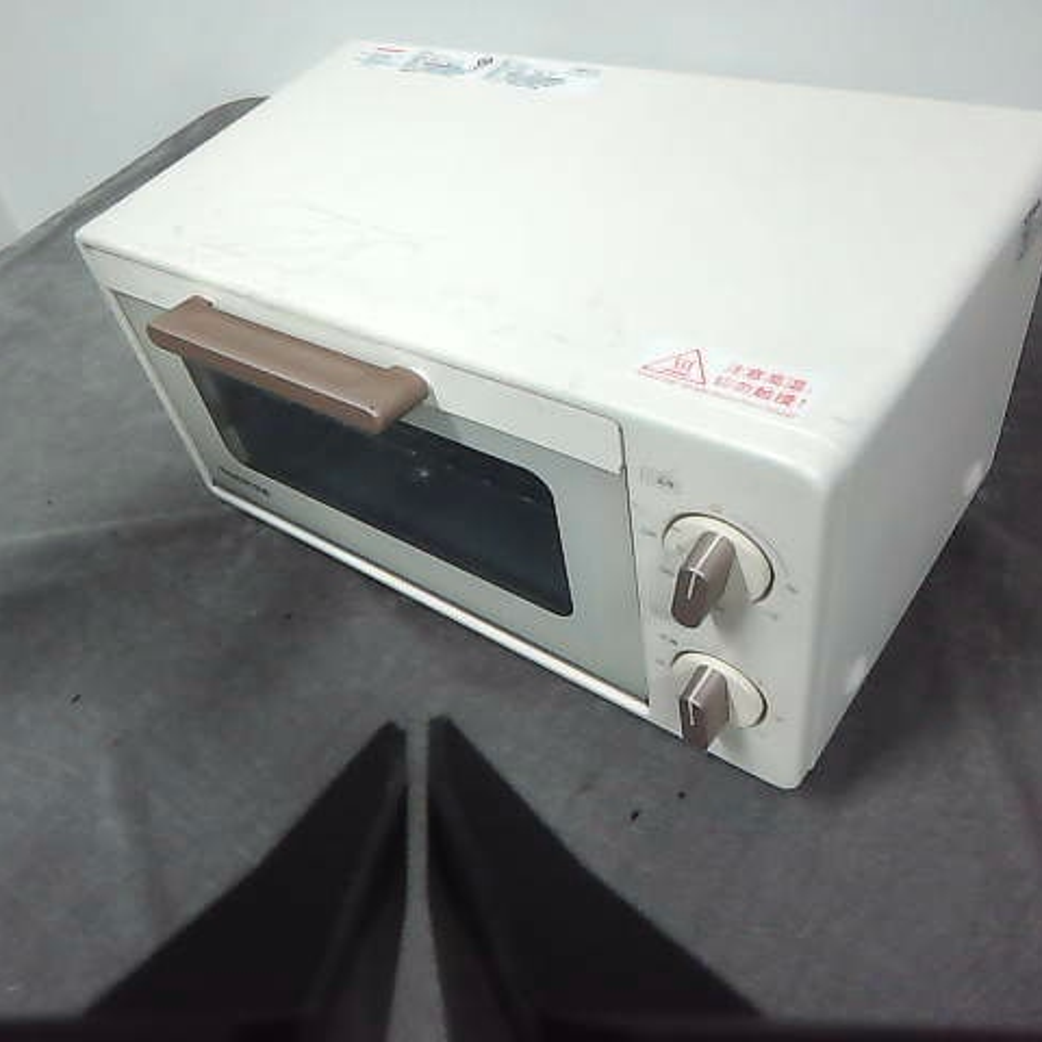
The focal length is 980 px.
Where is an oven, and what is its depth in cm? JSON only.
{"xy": [613, 283], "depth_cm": 34.4}
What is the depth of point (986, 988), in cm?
35.1
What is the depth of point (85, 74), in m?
1.012
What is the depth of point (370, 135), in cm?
47.1
